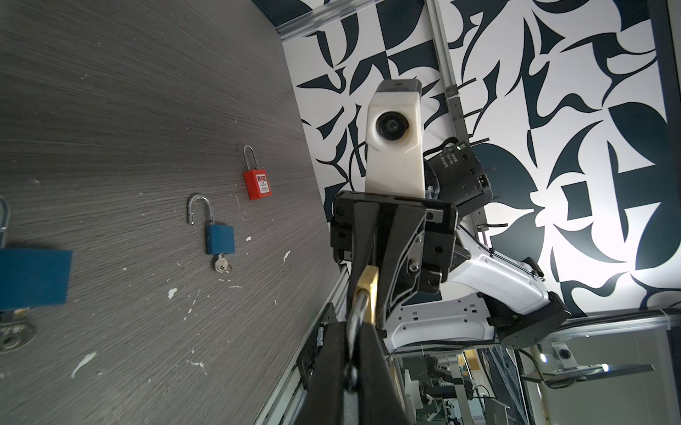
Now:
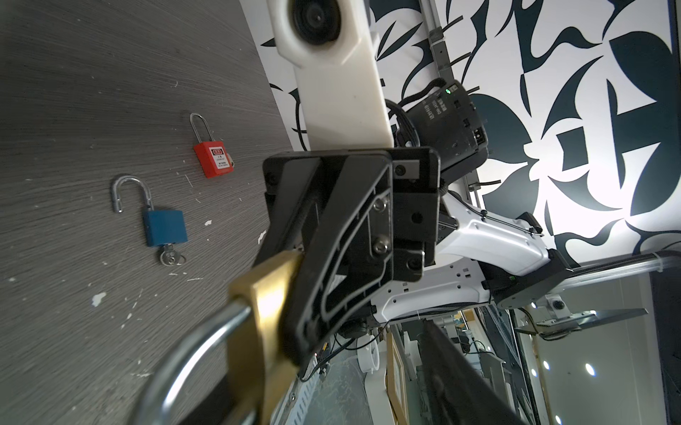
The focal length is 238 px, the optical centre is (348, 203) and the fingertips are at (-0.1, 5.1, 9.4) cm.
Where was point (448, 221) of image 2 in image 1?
[462, 251]
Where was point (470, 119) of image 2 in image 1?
[475, 169]
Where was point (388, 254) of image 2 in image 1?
[418, 273]
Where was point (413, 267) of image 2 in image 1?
[432, 283]
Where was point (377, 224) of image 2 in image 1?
[413, 251]
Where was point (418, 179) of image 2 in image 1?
[441, 223]
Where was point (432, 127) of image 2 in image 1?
[446, 174]
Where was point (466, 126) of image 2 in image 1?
[473, 174]
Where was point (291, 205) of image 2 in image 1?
[367, 234]
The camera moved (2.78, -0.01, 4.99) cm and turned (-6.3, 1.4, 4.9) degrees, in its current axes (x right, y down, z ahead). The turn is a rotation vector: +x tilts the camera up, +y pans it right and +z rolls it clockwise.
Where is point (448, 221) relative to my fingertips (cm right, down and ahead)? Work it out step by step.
Same point in image 1: (462, 251)
Lens distortion: small
Without the rotation = (462, 251) rotated by (6.3, -1.4, -4.9) degrees = (456, 215)
Shift in x = 456 - 448 = 8 px, too small to triangulate
Estimated depth ≈ 26.0 cm
Right of the camera ≈ 10.9 cm
Down from the camera ≈ 1.8 cm
Offset = (right, down, depth) - fingertips = (10.9, 1.8, 26.0) - (-0.1, 5.1, 9.4) = (11.0, -3.3, 16.6) cm
Between the fingers? no
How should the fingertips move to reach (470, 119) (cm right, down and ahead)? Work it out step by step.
Same point in image 1: (475, 169)
Lens distortion: small, but non-square pixels can throw off triangulation
Estimated depth ≈ 17.3 cm
Right of the camera ≈ 8.8 cm
Down from the camera ≈ -5.7 cm
Offset = (right, down, depth) - fingertips = (8.8, -5.7, 17.3) - (-0.1, 5.1, 9.4) = (8.9, -10.8, 7.9) cm
Between the fingers? no
